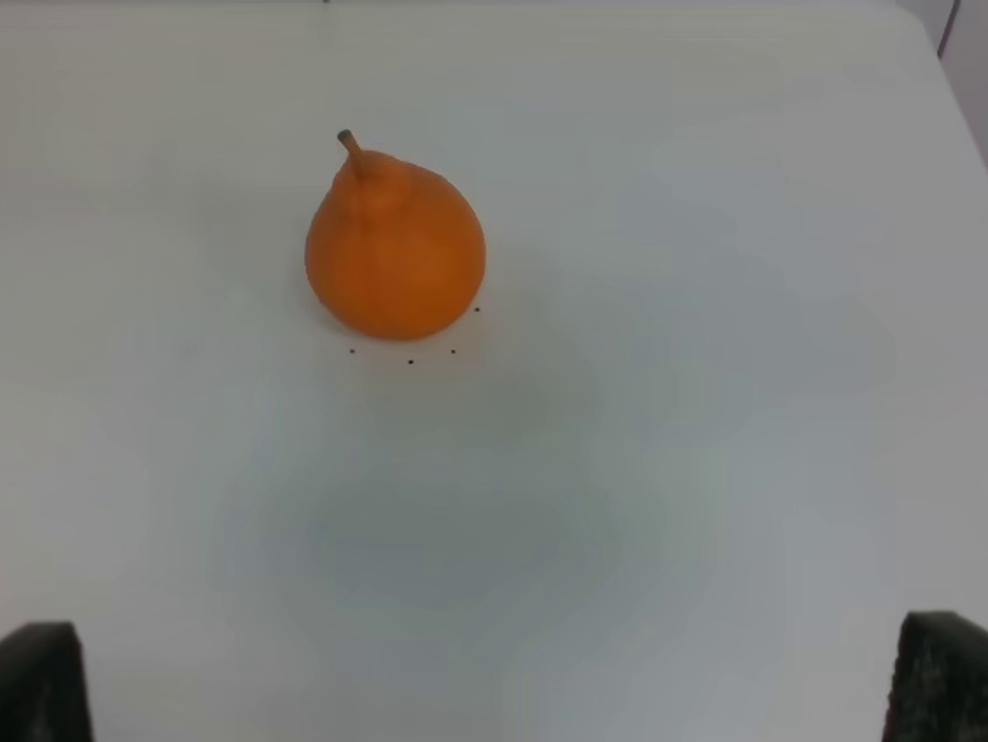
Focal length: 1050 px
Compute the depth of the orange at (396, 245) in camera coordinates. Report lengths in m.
approximately 0.451 m
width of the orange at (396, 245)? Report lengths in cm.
approximately 8.0 cm
